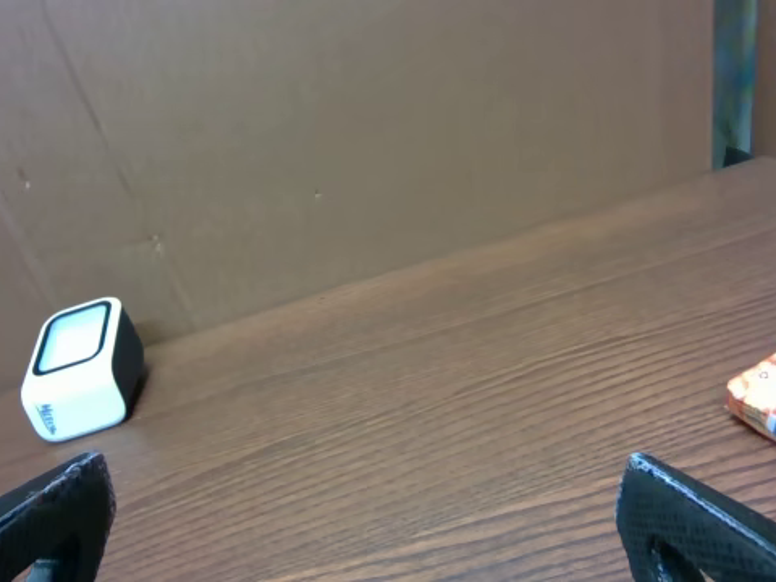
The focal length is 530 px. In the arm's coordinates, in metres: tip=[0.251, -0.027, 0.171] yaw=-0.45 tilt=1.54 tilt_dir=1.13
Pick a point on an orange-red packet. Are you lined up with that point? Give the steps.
Orange-red packet: pixel (771, 403)
Spot straight below the gripper: below the image
Error right in the image ≈ 0.180 m
Error up in the image ≈ 0.151 m
Image right, in the arm's axes = (cos(yaw), sin(yaw)) = (cos(-0.45), sin(-0.45)) = (0.900, -0.435)
Image up, in the arm's axes = (-sin(yaw), cos(yaw)) = (0.435, 0.900)
Move = error right × image right + error up × image up = 0.180 × (0.900, -0.435) + 0.151 × (0.435, 0.900) = (0.228, 0.058) m
Target = tip + move = (0.251, -0.027) + (0.228, 0.058) = (0.479, 0.031) m
Length of the move = √(0.228² + 0.058²) = 0.235 m
Lined up (within 0.02 m)? 0.235 ≥ 0.02, so no
